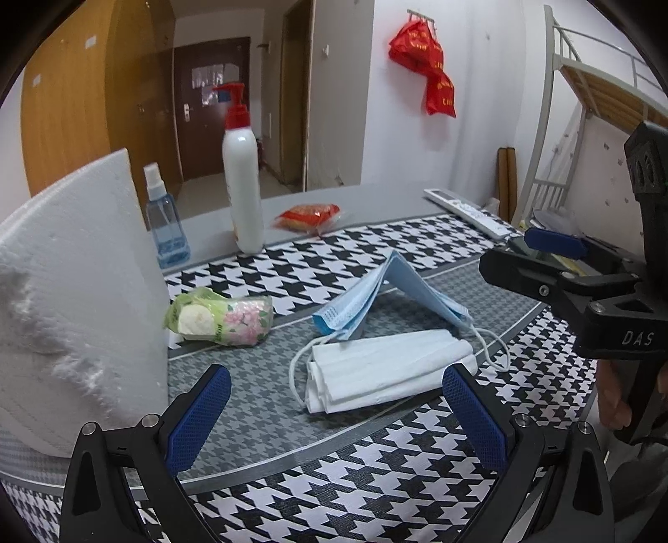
### Compared with the spot at (203, 94), is the floral tissue packet near (221, 320) closer to the camera? True or false?
true

### Compared with the spot at (160, 274), is the spot at (183, 169) closer to the camera? True or false?
false

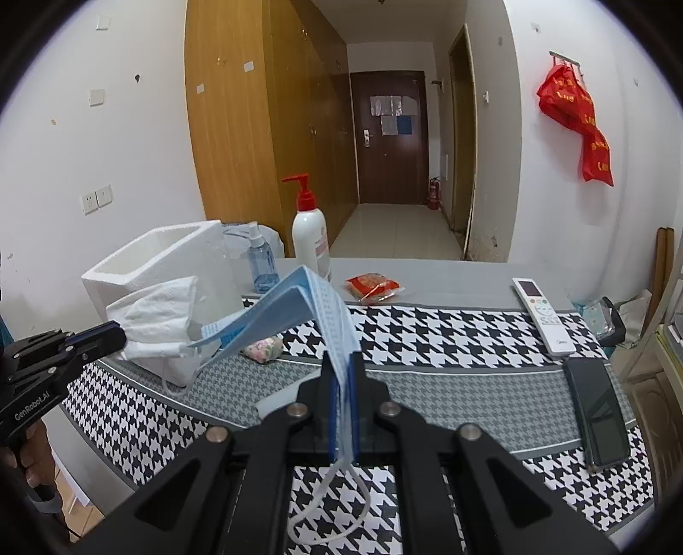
### Compared with the cloth near (160, 316), is the spot at (344, 247) closer to the camera? True or false?
false

### Compared with the spot at (339, 304), is the red snack packet near (374, 286) closer to the camera? True or false?
false

